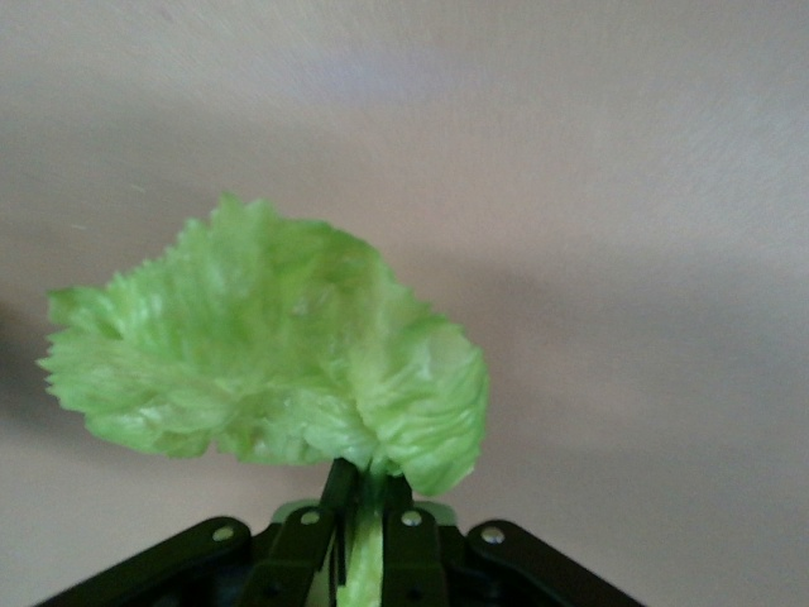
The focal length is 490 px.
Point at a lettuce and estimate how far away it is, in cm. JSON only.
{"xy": [271, 342], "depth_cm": 12.0}
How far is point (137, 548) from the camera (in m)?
0.213
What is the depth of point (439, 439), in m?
0.132
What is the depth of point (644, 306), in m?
0.167
